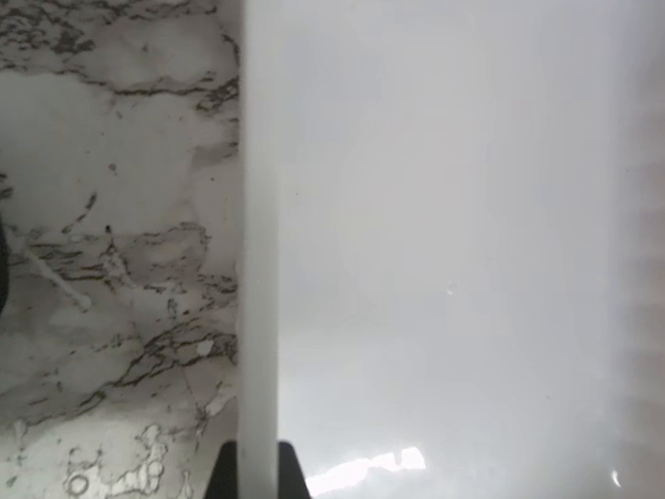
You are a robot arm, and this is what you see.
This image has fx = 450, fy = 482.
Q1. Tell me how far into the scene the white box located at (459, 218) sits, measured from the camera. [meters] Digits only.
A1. 0.147

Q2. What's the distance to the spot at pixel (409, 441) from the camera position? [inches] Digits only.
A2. 5.9

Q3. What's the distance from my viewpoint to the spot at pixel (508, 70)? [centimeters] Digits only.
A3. 14.6

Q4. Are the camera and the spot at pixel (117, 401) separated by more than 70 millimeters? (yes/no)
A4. yes

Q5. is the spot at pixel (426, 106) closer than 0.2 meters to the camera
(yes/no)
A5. yes

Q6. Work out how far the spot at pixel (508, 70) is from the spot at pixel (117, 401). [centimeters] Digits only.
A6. 14.4

